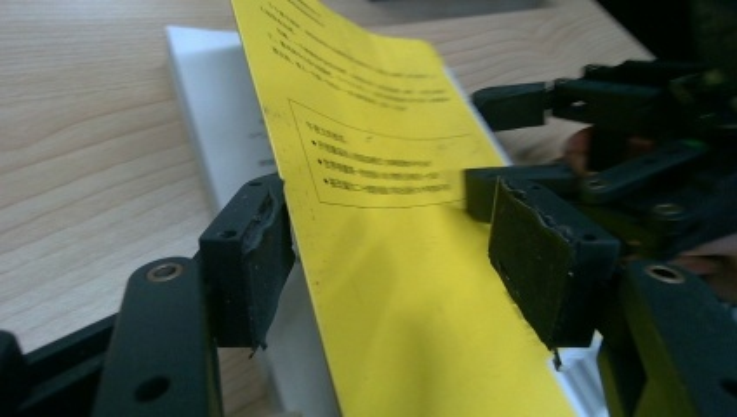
point (61,51) distance from viewpoint (cm): 14.8
distant one of point (218,221), point (225,191): point (225,191)
lens-to-point (586,256) distance (cm): 7.0
point (590,139) depth from viewpoint (cm): 20.8
point (324,96) camera distance (cm): 15.2
depth of point (626,94) (cm): 17.9
